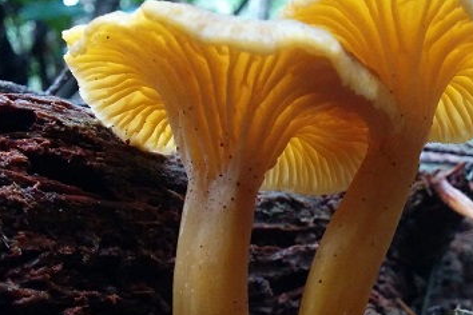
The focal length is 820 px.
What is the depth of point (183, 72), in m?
0.112
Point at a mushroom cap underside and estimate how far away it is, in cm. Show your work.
Position in the image: (227, 91)
Endpoints: (70, 48), (366, 131)
Size in the image = sqrt((366 - 70)^2 + (131 - 48)^2) = 307 px
Real size: about 4.3 cm
Depth = focal length * real size / size in the image = 820 * 4.3 / 307 = 11.5 cm
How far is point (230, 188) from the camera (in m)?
0.114
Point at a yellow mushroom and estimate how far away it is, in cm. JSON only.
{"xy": [432, 103], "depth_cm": 11.9}
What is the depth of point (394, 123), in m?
0.114
